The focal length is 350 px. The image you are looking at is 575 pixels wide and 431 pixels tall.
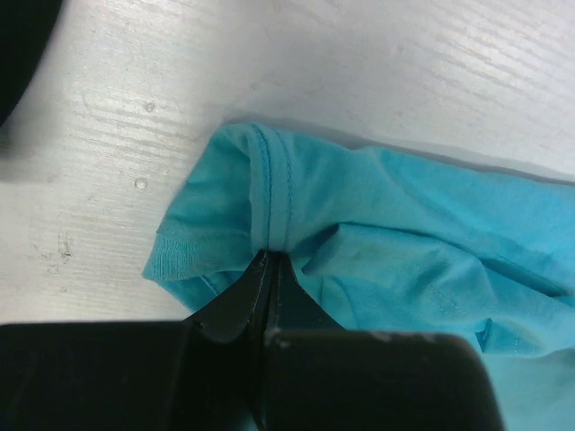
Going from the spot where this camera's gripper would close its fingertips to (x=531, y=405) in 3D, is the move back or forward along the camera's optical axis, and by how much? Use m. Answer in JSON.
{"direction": "forward", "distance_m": 0.112}

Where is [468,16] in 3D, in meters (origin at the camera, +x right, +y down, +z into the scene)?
(0.057, -0.063, 0.108)

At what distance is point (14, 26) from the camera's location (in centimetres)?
8.9

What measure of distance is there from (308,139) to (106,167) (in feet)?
0.235

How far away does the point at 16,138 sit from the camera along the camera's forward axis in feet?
0.376

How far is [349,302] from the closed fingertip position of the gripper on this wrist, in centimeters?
4.4

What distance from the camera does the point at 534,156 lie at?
141 mm

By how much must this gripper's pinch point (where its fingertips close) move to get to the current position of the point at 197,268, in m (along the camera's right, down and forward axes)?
(-0.031, 0.002, -0.007)

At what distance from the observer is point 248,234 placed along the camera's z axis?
0.140 metres

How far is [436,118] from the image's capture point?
4.98 inches

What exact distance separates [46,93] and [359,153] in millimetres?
103

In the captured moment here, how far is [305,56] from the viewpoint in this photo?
0.110m

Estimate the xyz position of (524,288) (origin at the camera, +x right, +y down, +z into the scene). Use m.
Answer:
(0.114, 0.033, 0.167)

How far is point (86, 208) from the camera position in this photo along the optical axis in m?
0.132

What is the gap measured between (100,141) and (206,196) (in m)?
0.040

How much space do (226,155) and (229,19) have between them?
0.043 m

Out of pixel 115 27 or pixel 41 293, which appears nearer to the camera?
pixel 115 27

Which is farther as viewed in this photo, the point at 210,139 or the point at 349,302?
the point at 349,302

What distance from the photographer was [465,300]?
0.158m

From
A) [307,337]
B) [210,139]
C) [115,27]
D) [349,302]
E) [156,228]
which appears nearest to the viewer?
[307,337]

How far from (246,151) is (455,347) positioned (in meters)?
0.100

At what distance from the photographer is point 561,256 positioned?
0.168 metres

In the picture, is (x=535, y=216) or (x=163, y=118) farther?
(x=535, y=216)

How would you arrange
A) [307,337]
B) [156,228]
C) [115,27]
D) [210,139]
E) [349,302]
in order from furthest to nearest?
[349,302]
[156,228]
[210,139]
[115,27]
[307,337]

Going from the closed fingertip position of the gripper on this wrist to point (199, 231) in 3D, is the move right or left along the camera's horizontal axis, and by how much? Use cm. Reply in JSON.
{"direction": "left", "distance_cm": 2.9}

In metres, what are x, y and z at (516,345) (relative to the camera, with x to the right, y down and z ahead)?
(0.117, 0.064, 0.177)

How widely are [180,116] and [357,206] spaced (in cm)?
7.2
